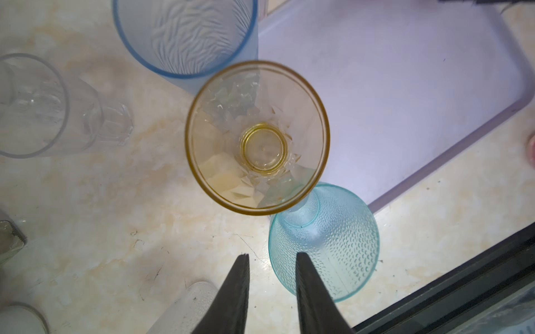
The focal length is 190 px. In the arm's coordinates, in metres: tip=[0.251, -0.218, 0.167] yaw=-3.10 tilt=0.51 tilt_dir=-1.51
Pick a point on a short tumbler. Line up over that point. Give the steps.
Short tumbler: at (71, 129)
Going straight down, the gripper lands at: (270, 206)
Gap right in the picture: about -0.177 m
Gap up in the picture: about 0.080 m
Picture right, in the arm's axes = (cos(yaw), sin(yaw)) = (cos(-3.10), sin(-3.10)) = (-0.999, -0.042)
Picture up, in the arm's axes = (-sin(yaw), cos(yaw)) = (0.042, -0.999)
Move = gap right * picture right + gap up * picture up = -0.177 * (-0.999, -0.042) + 0.080 * (0.042, -0.999) = (0.180, -0.072) m
New position = tip + move = (0.251, -0.218) + (0.180, -0.072) = (0.431, -0.290) m
Distance to move = sqrt(0.180^2 + (-0.072)^2) = 0.194 m
Lined up already (within 0.02 m)? 0.194 >= 0.02, so no
